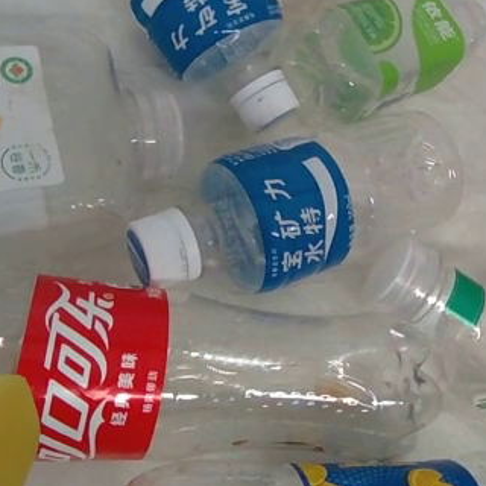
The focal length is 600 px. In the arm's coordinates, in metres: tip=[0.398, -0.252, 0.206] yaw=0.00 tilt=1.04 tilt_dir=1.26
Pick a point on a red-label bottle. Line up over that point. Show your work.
Red-label bottle: at (233, 369)
Spot straight below the gripper: (139, 464)
Offset right in the picture ≈ 0.026 m
Offset up in the picture ≈ 0.031 m
Picture right, in the arm's axes = (cos(yaw), sin(yaw)) = (cos(0.00), sin(0.00)) = (1.000, 0.000)
Picture up, in the arm's axes = (-sin(yaw), cos(yaw)) = (0.000, 1.000)
Move = offset right × picture right + offset up × picture up = 0.026 × (1.000, 0.000) + 0.031 × (0.000, 1.000) = (0.026, 0.031) m
Goal = tip + move = (0.398, -0.252) + (0.026, 0.031) = (0.424, -0.221) m
Distance to move = √(0.026² + 0.031²) = 0.040 m
Lined up already (within 0.02 m)? 0.040 ≥ 0.02, so no
